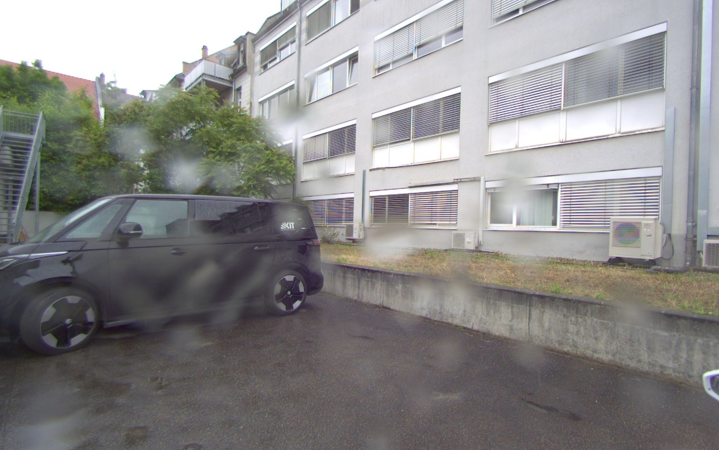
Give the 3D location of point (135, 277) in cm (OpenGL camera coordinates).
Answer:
(-284, -63, -471)

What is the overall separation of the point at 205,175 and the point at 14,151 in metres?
6.62

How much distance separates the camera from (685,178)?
7.62m

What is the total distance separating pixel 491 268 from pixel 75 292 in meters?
6.29

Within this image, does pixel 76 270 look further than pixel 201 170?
No

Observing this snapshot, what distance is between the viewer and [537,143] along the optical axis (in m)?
10.2

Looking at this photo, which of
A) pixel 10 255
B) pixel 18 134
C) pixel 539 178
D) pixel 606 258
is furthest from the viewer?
pixel 18 134

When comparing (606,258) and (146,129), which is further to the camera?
(146,129)

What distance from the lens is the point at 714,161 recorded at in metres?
7.43

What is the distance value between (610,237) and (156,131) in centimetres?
1703

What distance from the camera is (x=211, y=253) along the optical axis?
212 inches

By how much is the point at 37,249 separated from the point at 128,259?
0.89 m

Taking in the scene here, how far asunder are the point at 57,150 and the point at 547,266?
70.8 ft

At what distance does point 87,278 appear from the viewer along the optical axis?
4.38m

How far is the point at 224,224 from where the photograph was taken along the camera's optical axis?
5.53 metres

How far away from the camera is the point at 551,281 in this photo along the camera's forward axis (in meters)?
5.30

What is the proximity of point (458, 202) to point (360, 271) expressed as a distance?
232 inches

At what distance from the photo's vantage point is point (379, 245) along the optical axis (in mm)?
13227

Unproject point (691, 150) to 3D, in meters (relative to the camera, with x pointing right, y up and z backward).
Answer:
(6.98, 1.51, -7.73)

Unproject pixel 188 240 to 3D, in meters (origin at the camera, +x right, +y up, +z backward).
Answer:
(-2.39, -0.20, -5.21)

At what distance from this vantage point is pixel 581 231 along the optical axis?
9.26 metres

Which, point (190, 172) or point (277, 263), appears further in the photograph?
point (190, 172)

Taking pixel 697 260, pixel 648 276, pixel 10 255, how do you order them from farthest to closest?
pixel 697 260
pixel 648 276
pixel 10 255
